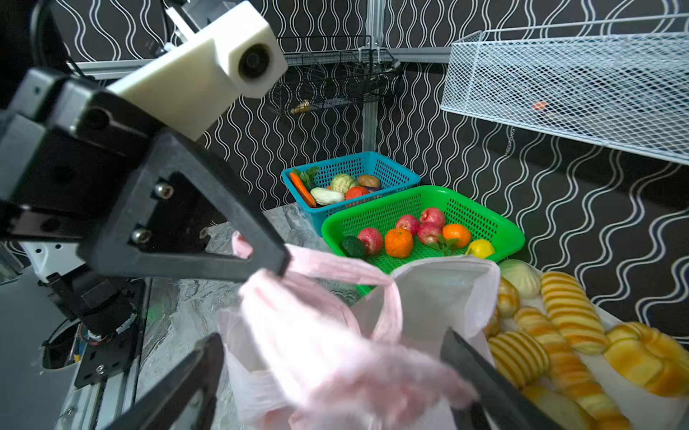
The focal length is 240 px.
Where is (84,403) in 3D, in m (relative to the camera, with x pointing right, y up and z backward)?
(-0.361, -0.268, -0.351)

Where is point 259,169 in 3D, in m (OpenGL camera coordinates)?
(-0.233, 0.117, -0.772)

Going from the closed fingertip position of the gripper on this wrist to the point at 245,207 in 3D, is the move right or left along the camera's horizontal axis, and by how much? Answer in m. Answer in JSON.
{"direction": "left", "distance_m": 0.040}

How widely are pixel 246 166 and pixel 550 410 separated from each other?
0.78 metres

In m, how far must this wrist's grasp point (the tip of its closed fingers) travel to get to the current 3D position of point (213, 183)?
0.08

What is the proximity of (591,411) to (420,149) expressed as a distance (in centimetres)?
59.8

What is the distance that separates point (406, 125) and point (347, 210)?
1.225 ft

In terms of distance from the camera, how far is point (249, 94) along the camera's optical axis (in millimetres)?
143

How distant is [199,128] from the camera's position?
5.84 inches

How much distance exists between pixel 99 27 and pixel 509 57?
75.3cm

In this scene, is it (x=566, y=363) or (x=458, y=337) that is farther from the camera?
(x=566, y=363)

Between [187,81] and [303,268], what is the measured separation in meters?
0.11

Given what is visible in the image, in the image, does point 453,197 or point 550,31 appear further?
point 453,197

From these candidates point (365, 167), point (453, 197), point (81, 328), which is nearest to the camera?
point (81, 328)

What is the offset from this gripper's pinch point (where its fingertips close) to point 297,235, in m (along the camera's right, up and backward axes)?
(-0.095, -0.020, -0.563)

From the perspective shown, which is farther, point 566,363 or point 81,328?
point 81,328

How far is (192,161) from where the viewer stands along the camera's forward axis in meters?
0.11

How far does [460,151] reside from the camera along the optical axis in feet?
2.03

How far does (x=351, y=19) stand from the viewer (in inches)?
28.00

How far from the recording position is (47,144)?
86mm

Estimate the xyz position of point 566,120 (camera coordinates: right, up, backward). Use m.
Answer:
(0.306, 0.107, -0.313)

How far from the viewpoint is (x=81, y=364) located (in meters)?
0.39

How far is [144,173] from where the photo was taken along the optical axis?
10.8 cm

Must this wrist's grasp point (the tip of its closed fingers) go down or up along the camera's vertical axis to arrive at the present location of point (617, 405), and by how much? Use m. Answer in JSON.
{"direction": "down", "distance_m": 0.201}

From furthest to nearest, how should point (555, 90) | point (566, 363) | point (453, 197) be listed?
point (453, 197) → point (566, 363) → point (555, 90)

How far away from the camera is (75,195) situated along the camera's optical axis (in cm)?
10.1

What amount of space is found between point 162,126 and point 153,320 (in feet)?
1.64
